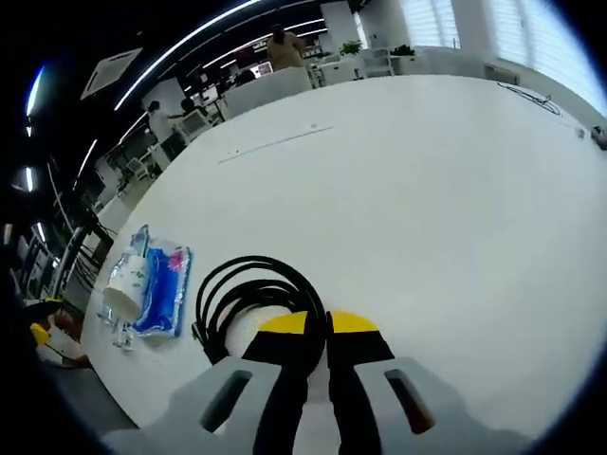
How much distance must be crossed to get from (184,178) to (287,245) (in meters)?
0.471

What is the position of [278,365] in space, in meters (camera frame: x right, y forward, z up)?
(-0.013, 0.060, -0.054)

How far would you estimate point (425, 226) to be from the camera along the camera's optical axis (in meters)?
0.172

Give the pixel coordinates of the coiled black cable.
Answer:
[248, 296]

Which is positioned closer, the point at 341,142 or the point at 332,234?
the point at 332,234

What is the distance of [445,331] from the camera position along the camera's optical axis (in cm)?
10.6

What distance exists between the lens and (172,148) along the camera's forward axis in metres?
2.799

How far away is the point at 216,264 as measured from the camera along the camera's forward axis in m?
0.216

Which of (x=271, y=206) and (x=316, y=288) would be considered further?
(x=271, y=206)

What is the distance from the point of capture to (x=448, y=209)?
0.175m

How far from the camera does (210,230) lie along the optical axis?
266 mm

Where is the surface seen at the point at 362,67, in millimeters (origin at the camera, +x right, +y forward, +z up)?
(753, 2297, 2337)

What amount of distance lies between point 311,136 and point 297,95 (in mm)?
611

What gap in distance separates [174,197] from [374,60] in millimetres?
3240

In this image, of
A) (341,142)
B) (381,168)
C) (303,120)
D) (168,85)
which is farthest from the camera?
(168,85)

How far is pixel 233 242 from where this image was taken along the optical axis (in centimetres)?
23.5

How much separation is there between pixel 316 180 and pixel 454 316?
0.228 m

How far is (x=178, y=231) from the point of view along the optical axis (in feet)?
0.975
